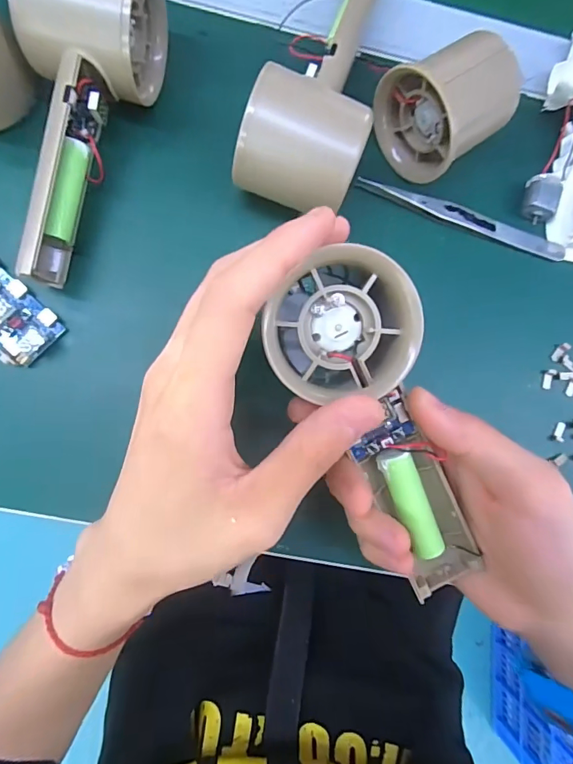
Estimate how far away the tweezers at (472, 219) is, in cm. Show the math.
Edges: (358, 177), (564, 257)
Actual size across the line of sight ~ 13.0 cm
Apparent size = sqrt((564 - 358)**2 + (257 - 177)**2) = 221 px
Focal length ~ 430 px
Depth = focal length * actual size / apparent size = 430 * 13.0 / 221 = 25.3 cm
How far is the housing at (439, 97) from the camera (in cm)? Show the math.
Edges: (380, 150), (510, 47)
Actual size across the line of sight ~ 8.9 cm
Apparent size = sqrt((510 - 380)**2 + (150 - 47)**2) = 166 px
Depth = focal length * actual size / apparent size = 430 * 8.9 / 166 = 23.1 cm
